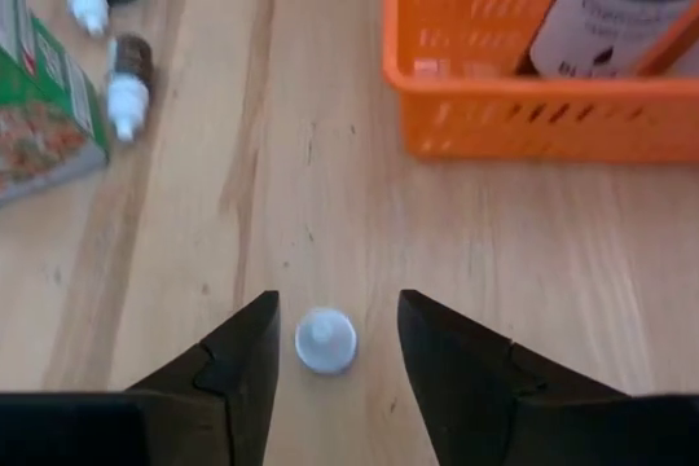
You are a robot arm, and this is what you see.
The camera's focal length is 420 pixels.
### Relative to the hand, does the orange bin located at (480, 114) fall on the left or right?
To bring the tool in line with the orange bin located at (480, 114), nudge it right.

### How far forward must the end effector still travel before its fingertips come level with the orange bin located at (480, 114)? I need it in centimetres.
Projected onto the approach axis, the distance from the fingertips to the orange bin located at (480, 114) comes to 3.4 centimetres.

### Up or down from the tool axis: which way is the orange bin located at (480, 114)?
In the gripper's own frame, the vertical direction toward the orange bin located at (480, 114) is up.

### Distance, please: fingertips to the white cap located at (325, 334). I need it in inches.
Right now, the white cap located at (325, 334) is 0.6 inches from the gripper tips.

